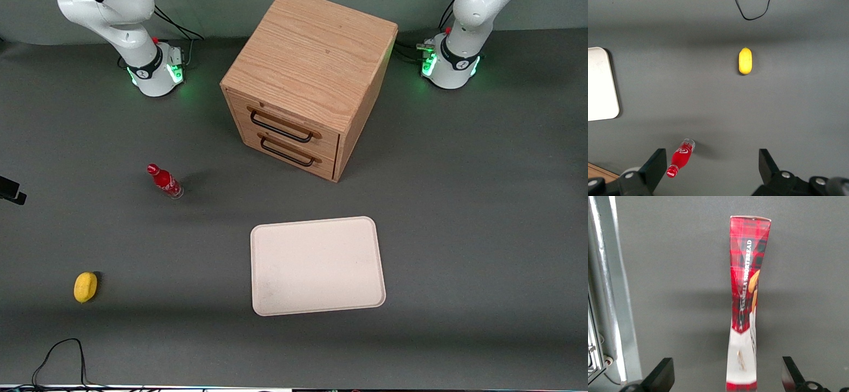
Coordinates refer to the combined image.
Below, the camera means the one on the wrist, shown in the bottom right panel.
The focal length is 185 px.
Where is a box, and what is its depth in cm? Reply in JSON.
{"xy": [746, 278], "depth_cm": 18.8}
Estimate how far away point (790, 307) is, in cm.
31.6
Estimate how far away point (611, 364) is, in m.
1.098
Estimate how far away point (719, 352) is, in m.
0.334
